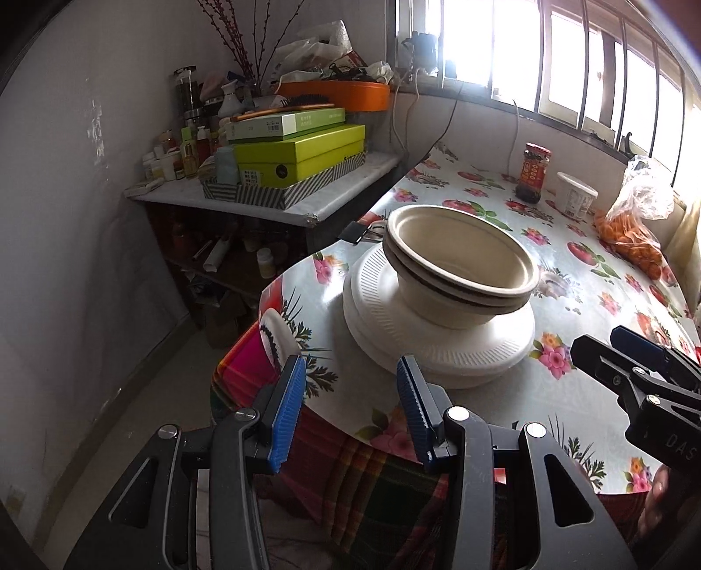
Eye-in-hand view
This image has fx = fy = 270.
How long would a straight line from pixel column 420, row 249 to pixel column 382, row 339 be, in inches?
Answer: 3.9 in
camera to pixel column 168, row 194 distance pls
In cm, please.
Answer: Its depth is about 55.9 cm.
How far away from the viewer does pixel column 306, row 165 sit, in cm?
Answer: The depth is 42.0 cm.
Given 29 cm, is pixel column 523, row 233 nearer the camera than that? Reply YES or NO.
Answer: NO
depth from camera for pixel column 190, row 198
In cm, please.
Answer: The depth is 50.8 cm.
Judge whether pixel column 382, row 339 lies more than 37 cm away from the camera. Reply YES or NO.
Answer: NO
